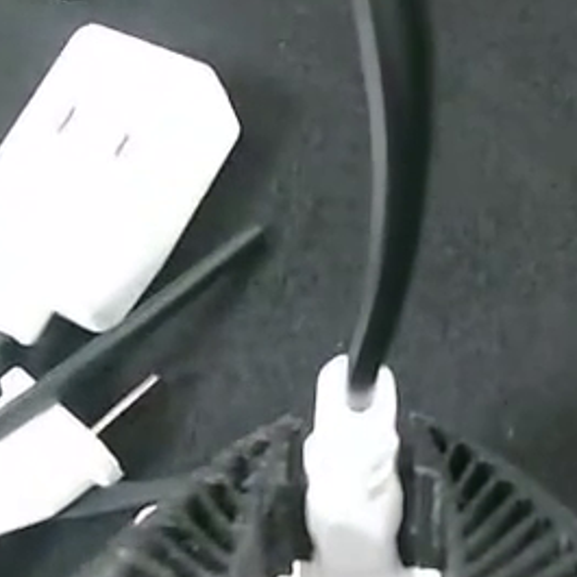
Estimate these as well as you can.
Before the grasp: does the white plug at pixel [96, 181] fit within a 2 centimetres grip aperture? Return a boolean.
False
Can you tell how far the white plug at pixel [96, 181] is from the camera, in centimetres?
It's 16.6 centimetres away.
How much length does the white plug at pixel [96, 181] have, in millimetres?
Estimated 55 millimetres.
